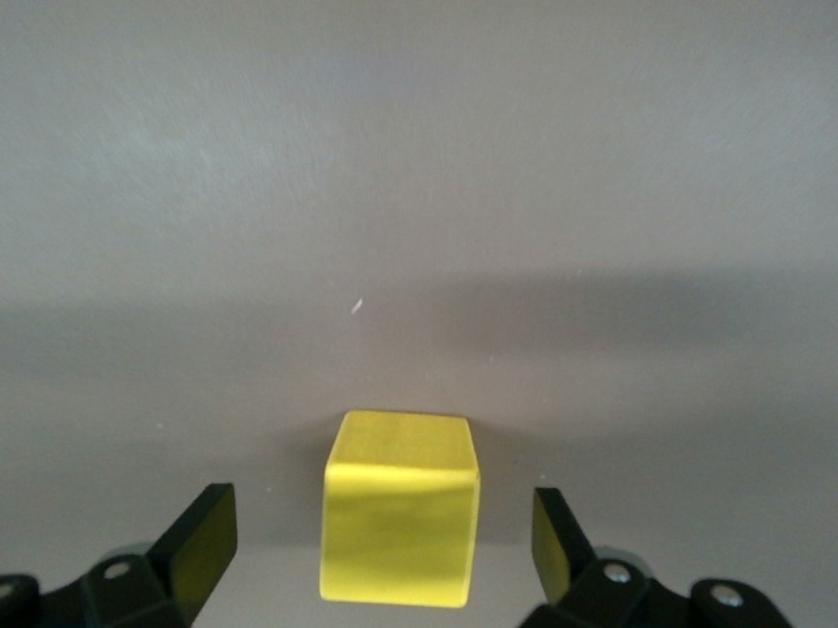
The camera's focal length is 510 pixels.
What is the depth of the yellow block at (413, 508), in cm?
16.6
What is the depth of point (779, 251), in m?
0.194
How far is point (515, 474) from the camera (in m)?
0.213
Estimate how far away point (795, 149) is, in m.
0.188
